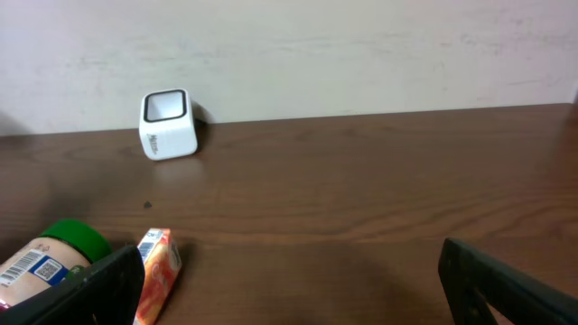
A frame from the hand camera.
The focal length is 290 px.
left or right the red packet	left
